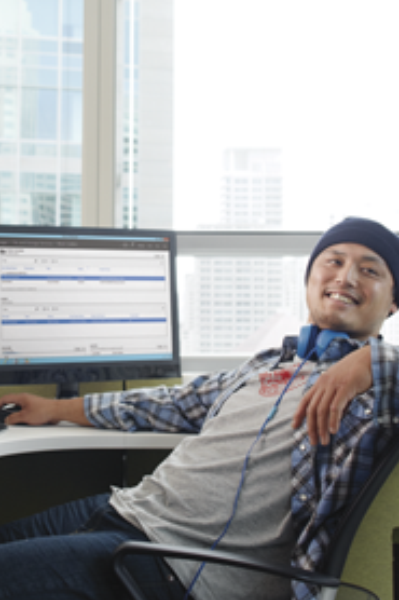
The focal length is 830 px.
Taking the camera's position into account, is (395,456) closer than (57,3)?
Yes

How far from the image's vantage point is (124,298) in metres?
2.04

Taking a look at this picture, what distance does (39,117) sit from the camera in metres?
3.23

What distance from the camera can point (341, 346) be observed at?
5.07 feet

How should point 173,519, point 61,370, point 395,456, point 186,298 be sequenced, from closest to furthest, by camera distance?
1. point 395,456
2. point 173,519
3. point 61,370
4. point 186,298

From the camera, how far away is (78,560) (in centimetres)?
124

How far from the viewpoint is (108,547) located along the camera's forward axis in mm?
1277

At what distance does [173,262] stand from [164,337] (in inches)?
7.5

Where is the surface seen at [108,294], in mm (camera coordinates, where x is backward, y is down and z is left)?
(-2026, -15, 222)

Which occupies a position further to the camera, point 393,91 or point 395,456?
point 393,91

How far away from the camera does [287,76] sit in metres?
3.32

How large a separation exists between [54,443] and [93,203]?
1.71 m

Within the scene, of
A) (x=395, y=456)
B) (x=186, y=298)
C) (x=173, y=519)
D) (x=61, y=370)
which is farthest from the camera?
(x=186, y=298)

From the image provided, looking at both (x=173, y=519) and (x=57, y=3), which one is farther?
(x=57, y=3)

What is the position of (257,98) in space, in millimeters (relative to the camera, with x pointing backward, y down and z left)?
(-3318, -811, -232)

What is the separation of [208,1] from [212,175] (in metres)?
0.72

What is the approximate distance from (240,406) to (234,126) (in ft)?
6.45

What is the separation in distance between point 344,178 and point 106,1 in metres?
1.17

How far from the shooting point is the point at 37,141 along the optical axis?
3223 mm

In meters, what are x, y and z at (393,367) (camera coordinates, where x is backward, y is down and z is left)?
(-1.30, 0.10, -0.29)

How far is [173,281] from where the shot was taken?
210 cm

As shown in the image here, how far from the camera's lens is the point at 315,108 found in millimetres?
3344

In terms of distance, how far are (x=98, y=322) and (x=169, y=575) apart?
86 cm
